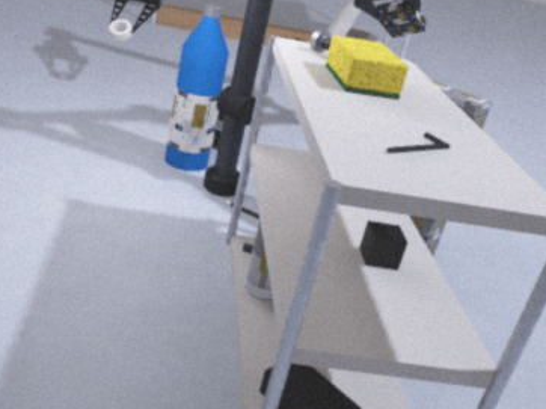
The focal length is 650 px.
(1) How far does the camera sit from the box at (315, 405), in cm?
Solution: 71.1 cm.
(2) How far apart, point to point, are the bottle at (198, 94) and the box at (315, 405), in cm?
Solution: 66.1 cm.
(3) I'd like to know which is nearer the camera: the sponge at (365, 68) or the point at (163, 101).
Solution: The sponge at (365, 68).
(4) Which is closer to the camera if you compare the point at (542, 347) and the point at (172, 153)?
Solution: The point at (542, 347).
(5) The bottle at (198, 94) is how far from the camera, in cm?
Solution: 119.2 cm.
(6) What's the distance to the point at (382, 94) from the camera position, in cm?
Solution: 74.5 cm.
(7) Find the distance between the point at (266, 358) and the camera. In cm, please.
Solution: 81.0 cm.
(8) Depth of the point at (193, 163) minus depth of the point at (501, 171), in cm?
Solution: 64.7 cm.
